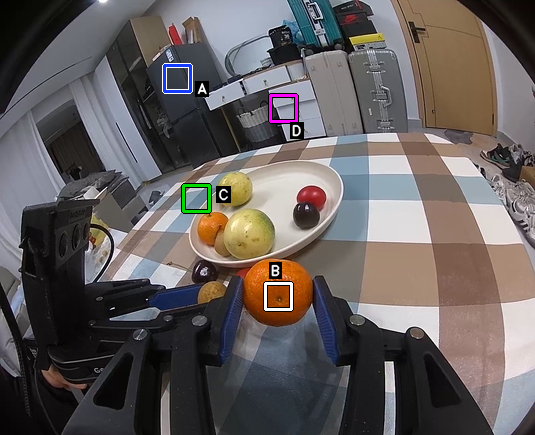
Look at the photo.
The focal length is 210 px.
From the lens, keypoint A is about 1.91 m away.
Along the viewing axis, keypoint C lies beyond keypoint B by 0.38 m.
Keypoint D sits 2.02 m from the camera.
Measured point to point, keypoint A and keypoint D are 1.54 m apart.
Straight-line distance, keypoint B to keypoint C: 0.45 m.
